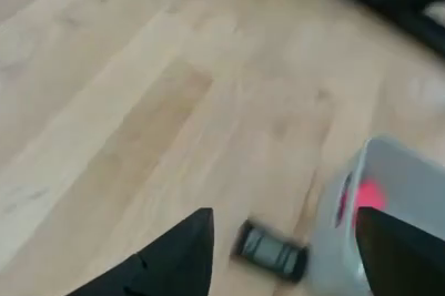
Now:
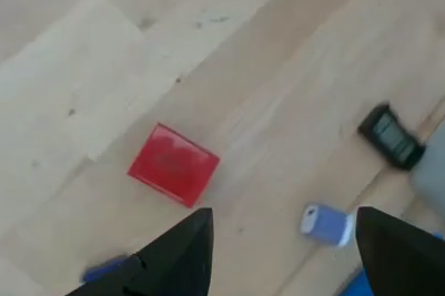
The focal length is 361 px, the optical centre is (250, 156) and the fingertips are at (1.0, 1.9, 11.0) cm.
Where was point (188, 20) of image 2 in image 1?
out of view
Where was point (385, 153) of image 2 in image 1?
[271, 270]
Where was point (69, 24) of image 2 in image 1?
out of view
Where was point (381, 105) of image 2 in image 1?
[244, 224]
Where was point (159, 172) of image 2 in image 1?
out of view
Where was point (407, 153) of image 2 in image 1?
[293, 261]
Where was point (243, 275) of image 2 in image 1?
out of view
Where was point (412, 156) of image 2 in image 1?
[299, 262]
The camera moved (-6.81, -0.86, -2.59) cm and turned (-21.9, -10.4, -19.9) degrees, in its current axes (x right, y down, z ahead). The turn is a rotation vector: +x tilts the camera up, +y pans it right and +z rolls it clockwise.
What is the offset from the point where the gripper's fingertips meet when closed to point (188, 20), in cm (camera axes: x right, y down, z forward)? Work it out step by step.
In image 1: out of view, so can't triangulate
Depth by eye ≈ 29.2 cm
Right of the camera = (x − centre x) × depth ÷ focal length = (188 − 250) × 29.2 ÷ 361 = -5.0 cm
Down from the camera = (y − centre y) × depth ÷ focal length = (20 − 156) × 29.2 ÷ 361 = -11.0 cm
From the fingertips = (right, down, depth) − fingertips = (-5.0, -11.0, 29.2) − (1.0, 1.9, 11.0) = (-6.0, -12.9, 18.2) cm
Between the fingers? no
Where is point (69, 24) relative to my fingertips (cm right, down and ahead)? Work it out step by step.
In image 1: out of view, so can't triangulate
Depth by eye ≈ 26.6 cm
Right of the camera ≈ -13.5 cm
Down from the camera ≈ -9.8 cm
From the fingertips = (right, down, depth) − fingertips = (-13.5, -9.8, 26.6) − (1.0, 1.9, 11.0) = (-14.5, -11.7, 15.6) cm
Between the fingers? no
